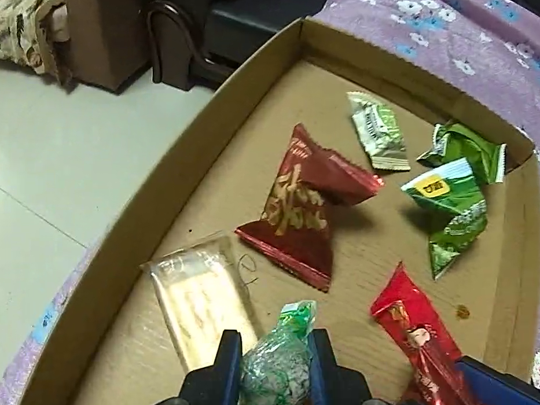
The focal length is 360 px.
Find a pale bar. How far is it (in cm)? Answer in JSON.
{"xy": [201, 293], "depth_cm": 15.1}
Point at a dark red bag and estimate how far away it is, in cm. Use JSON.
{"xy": [305, 212], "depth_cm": 15.4}
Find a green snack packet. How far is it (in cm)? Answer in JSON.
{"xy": [273, 386], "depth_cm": 10.2}
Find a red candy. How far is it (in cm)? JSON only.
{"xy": [415, 328], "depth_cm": 15.3}
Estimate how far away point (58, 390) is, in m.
0.124
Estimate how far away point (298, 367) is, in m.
0.105
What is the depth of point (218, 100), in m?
0.170
